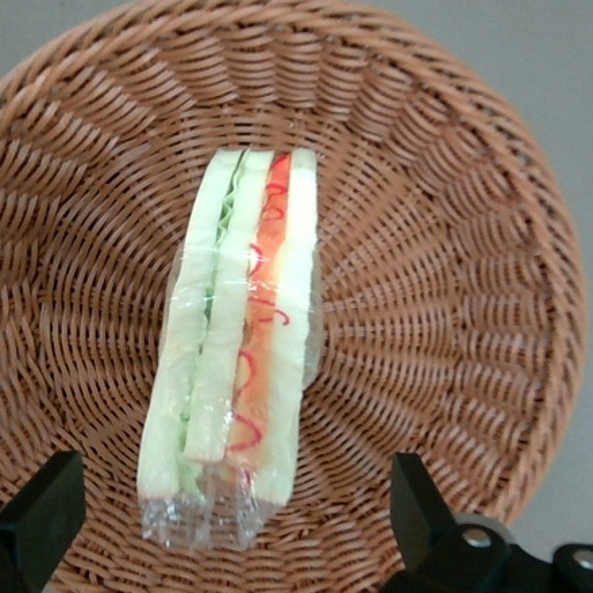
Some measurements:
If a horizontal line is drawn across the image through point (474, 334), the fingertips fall below it.
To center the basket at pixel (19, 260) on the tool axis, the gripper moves 11.1cm to the left and 5.3cm up.
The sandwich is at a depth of 17.1cm.
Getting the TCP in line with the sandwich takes 0.2cm to the left and 2.9cm up.
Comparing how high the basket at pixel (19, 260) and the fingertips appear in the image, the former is higher.
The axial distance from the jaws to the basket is 9.5cm.
